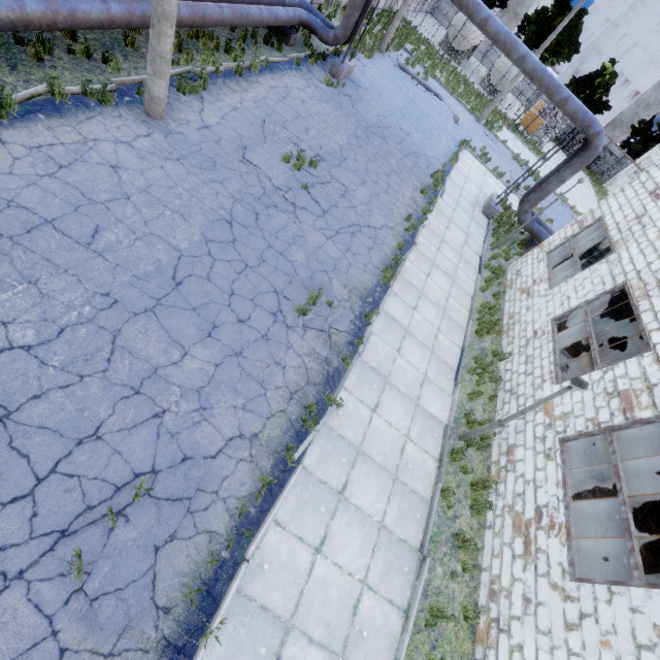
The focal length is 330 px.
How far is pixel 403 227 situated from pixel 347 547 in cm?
1043

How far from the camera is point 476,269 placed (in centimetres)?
1377

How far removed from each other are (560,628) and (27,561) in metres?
7.68

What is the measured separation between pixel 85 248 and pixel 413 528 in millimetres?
8314

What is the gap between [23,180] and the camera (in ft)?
20.1

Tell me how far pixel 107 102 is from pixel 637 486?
19.2 metres

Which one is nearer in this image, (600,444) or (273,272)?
(273,272)

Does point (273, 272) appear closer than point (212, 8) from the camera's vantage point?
Yes

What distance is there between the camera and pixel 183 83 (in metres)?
9.51

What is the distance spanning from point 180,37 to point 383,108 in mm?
10601

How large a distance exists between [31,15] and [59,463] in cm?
884

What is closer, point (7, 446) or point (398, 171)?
point (7, 446)

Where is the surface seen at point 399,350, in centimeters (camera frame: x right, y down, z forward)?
(190, 55, 901)

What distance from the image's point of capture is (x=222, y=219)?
8.12 metres

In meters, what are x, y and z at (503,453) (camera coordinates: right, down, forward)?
(4.48, 3.18, 8.51)

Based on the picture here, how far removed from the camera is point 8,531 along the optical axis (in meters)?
3.99

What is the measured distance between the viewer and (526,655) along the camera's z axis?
5398 mm

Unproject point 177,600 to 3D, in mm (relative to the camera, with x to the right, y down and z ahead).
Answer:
(-2042, 3634, 4430)

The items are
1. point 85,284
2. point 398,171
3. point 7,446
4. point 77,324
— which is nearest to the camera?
point 7,446

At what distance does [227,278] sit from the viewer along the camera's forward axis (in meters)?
7.34

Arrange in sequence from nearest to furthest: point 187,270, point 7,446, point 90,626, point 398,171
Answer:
point 90,626 < point 7,446 < point 187,270 < point 398,171

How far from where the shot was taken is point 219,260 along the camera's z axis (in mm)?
7473

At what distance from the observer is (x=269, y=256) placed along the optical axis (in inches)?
327
